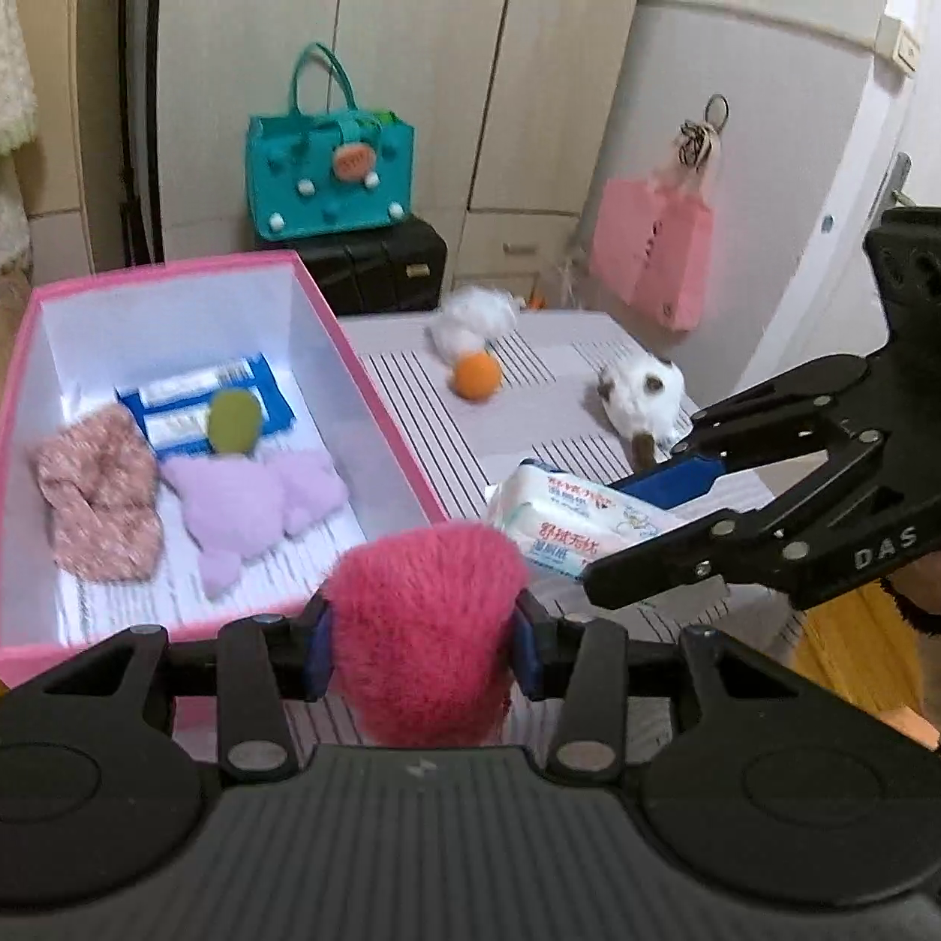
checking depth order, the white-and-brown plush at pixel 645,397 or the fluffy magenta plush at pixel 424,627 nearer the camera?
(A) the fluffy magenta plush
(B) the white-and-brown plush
(A) the fluffy magenta plush
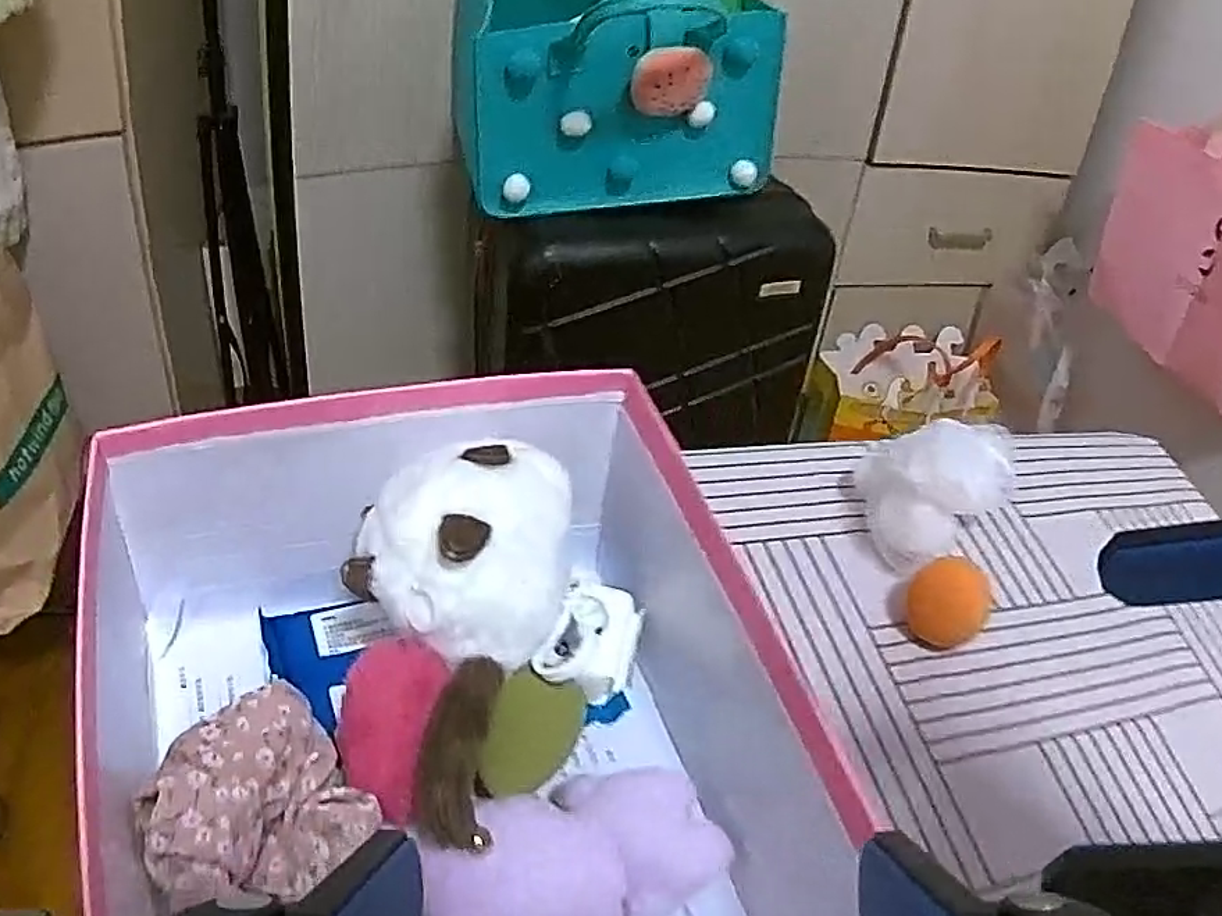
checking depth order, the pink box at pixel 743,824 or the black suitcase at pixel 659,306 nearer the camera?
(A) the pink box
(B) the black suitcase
(A) the pink box
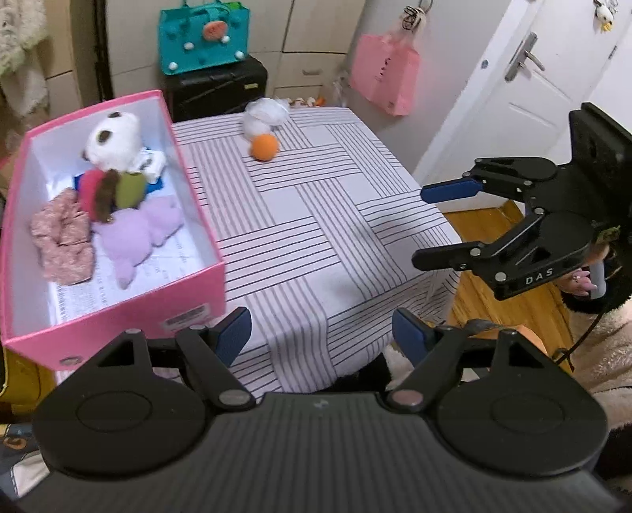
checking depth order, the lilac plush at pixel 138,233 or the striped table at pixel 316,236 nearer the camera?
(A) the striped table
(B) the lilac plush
(B) the lilac plush
